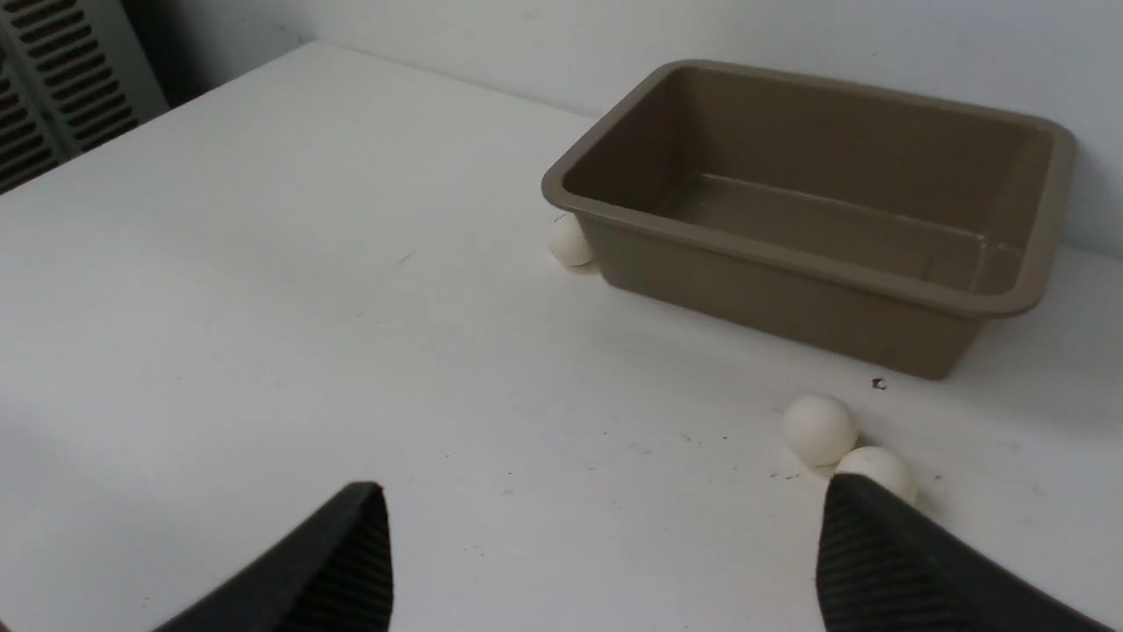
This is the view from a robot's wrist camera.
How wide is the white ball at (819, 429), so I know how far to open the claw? roughly 1.5 in
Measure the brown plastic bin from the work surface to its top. roughly 3.6 in
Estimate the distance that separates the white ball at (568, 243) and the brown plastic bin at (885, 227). roughly 9.7 in
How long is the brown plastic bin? roughly 12.1 in
